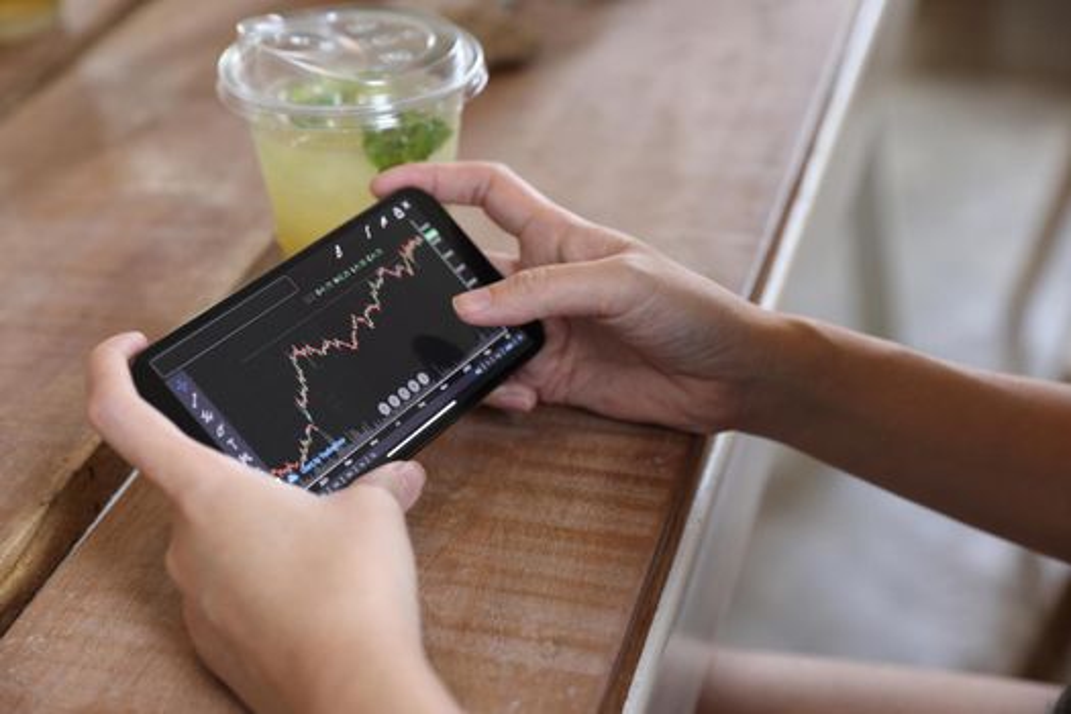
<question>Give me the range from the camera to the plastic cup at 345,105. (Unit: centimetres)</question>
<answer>78.3 cm</answer>
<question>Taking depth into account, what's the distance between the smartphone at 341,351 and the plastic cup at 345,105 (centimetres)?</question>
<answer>12.1 cm</answer>
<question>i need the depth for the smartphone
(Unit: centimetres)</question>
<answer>71.2 cm</answer>
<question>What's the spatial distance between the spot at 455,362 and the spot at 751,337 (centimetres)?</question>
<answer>11.7 cm</answer>
